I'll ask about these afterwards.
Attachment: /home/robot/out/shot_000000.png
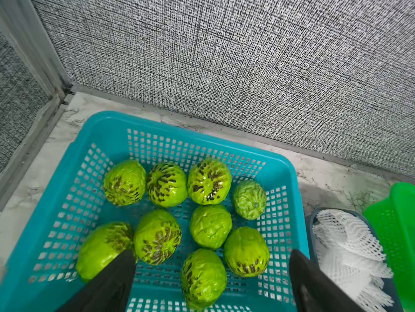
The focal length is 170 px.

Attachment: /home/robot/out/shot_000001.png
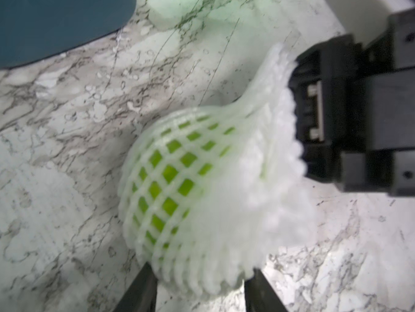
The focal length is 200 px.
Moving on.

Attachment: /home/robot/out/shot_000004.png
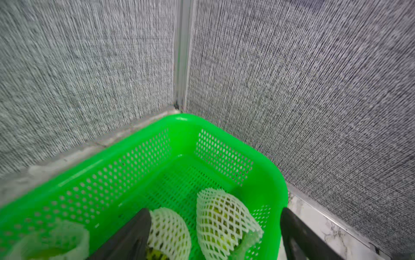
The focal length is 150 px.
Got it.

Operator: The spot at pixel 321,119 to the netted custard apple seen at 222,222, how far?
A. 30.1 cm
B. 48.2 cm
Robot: A. 30.1 cm
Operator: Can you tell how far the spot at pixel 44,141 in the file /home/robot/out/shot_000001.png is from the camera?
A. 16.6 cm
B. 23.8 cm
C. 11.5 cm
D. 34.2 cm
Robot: C. 11.5 cm
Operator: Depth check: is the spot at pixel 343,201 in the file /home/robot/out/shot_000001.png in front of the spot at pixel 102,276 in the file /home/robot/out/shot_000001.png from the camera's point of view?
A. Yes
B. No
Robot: B. No
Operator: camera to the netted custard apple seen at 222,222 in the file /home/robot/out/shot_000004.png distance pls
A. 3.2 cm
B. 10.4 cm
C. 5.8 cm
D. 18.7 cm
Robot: D. 18.7 cm
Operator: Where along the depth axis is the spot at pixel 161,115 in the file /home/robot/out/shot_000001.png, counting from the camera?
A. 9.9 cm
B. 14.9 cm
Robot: B. 14.9 cm
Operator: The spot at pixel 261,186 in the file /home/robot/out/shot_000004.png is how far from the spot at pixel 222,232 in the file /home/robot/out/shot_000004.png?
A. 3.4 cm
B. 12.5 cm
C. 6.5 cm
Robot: B. 12.5 cm
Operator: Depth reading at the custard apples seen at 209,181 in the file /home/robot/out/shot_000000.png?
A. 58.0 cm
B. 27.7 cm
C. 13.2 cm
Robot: B. 27.7 cm
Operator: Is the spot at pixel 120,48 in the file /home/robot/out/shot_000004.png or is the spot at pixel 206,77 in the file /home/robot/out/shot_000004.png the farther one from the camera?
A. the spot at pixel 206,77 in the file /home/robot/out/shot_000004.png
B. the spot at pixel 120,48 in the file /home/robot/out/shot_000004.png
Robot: A. the spot at pixel 206,77 in the file /home/robot/out/shot_000004.png
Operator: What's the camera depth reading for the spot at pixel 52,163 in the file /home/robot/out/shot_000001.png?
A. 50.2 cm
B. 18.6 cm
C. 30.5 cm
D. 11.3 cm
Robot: D. 11.3 cm
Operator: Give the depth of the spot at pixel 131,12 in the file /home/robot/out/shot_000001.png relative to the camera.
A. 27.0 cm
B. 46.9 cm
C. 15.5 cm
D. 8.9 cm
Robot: C. 15.5 cm
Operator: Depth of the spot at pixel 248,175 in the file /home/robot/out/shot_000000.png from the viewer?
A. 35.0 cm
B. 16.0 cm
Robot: A. 35.0 cm
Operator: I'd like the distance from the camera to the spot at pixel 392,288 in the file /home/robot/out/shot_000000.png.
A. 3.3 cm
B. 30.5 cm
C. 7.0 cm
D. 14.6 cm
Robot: B. 30.5 cm
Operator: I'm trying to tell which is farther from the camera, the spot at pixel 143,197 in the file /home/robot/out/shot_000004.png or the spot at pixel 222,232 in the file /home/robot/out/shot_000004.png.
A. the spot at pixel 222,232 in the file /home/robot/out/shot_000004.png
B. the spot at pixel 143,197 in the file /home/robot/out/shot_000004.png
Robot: B. the spot at pixel 143,197 in the file /home/robot/out/shot_000004.png
